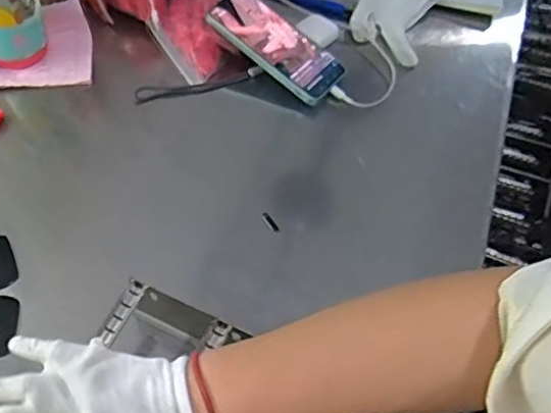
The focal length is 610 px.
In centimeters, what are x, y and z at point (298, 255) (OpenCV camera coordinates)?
(2.9, 7.5, 93.7)

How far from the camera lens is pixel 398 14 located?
0.78m

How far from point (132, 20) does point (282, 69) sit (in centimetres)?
21.0

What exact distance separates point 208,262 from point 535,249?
0.63 meters

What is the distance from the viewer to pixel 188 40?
2.297ft

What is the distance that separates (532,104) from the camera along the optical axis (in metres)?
1.35

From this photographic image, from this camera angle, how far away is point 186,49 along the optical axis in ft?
2.30

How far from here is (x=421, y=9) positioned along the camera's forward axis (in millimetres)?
789

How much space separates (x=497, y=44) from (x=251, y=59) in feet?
0.96

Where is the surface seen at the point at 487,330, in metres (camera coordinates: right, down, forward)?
(0.119, 0.073, 0.380)

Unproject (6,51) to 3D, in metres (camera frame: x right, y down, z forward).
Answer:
(-0.305, -0.177, 0.657)

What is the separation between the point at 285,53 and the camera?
0.70 m

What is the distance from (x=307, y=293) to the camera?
95.5 cm

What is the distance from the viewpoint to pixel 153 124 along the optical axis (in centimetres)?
65.0

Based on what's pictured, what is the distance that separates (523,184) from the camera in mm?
1229
